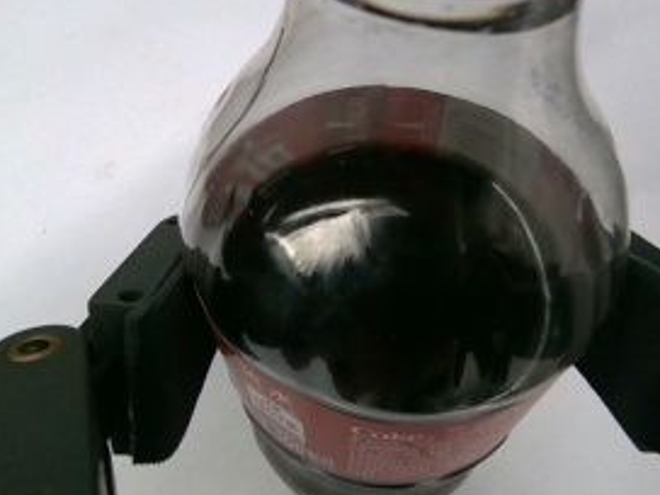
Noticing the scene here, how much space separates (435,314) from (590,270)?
0.025 metres

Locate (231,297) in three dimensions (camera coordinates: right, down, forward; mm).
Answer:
(-14, 7, 76)

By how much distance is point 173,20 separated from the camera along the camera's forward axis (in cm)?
32.8

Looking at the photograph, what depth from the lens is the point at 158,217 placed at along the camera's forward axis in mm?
242

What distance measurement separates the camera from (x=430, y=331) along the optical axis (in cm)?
6.8

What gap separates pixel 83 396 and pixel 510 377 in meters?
0.055

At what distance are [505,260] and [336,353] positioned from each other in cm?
2.5

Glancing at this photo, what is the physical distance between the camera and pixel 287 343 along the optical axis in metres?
0.072

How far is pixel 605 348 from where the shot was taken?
9.1 cm

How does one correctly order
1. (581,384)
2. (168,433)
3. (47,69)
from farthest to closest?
(47,69)
(581,384)
(168,433)

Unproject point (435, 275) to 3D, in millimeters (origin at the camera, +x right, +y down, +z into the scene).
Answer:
(14, 4, 67)

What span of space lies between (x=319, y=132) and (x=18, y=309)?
0.645ft

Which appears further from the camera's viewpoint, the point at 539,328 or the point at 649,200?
the point at 649,200

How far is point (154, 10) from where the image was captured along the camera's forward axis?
1.093 feet

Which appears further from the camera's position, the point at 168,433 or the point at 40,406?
the point at 168,433

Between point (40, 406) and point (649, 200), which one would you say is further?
point (649, 200)

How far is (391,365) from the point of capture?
0.069m

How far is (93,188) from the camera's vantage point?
0.252 metres

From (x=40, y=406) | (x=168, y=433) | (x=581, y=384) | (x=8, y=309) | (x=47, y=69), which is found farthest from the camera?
(x=47, y=69)

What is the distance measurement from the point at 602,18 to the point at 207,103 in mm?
256

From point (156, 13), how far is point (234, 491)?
0.287m

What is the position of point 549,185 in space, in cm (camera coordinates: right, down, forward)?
(2.9, -0.8, 6.9)

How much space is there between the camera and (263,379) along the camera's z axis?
0.078 meters
